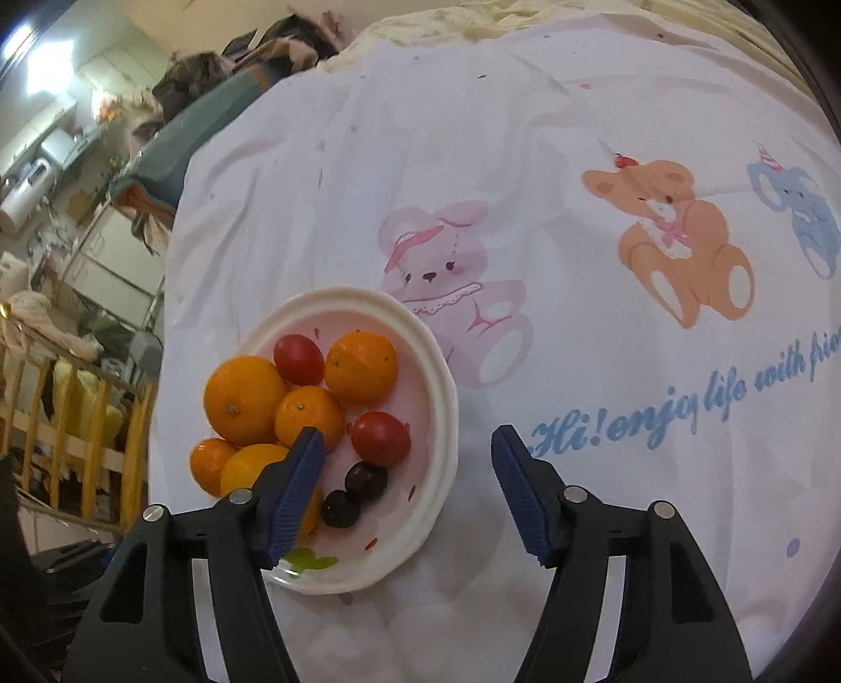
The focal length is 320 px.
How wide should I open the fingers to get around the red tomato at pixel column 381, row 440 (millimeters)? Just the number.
33
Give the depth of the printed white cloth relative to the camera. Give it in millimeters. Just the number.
162
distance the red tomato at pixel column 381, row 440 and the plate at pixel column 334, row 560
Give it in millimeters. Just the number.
78
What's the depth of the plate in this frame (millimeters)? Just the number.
152
